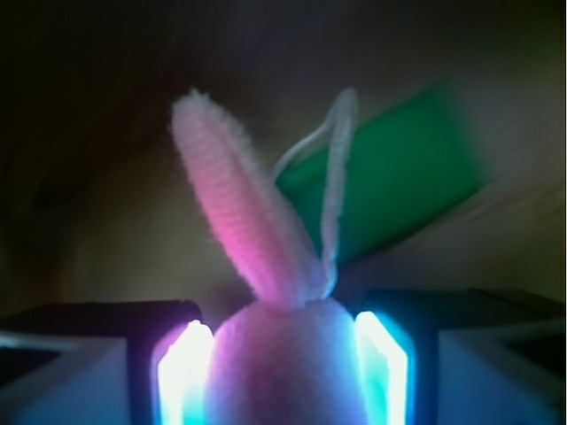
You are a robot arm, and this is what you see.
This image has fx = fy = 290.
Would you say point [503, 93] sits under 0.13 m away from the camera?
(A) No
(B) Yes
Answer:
(B) Yes
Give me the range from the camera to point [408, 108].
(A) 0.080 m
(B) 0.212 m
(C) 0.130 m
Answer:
(A) 0.080 m
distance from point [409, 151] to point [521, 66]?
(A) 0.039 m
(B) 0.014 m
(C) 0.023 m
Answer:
(A) 0.039 m
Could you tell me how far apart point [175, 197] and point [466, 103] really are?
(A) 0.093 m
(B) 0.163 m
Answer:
(A) 0.093 m
